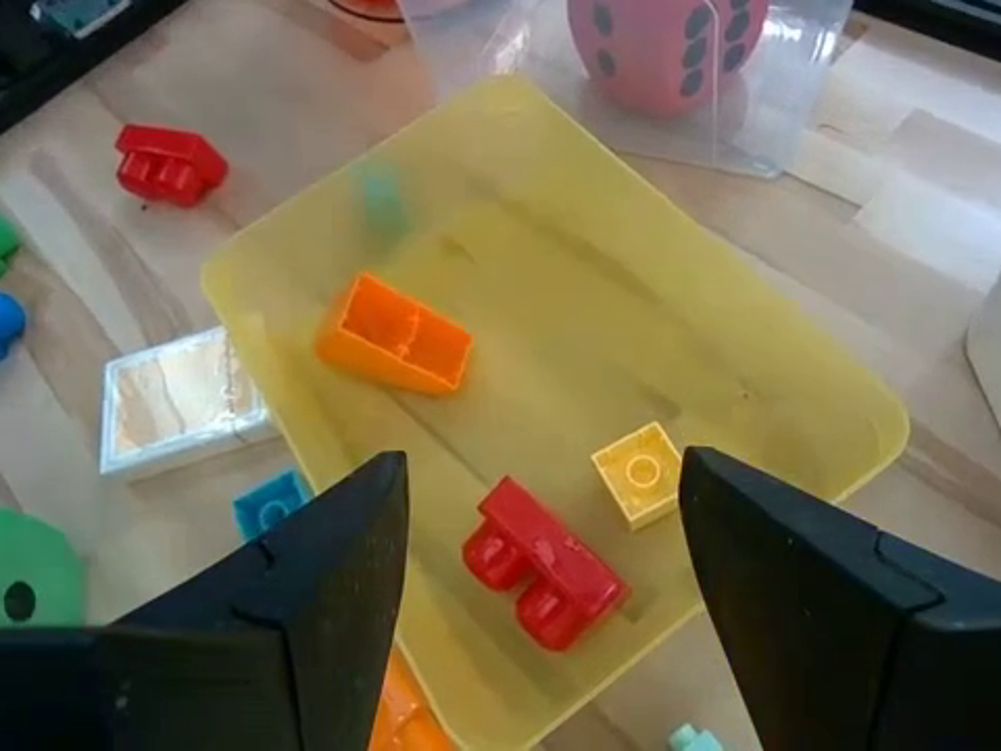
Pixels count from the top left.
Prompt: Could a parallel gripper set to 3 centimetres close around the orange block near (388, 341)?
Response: no

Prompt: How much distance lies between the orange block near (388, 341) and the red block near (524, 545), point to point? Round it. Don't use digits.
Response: twelve centimetres

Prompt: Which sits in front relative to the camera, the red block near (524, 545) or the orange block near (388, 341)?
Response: the red block

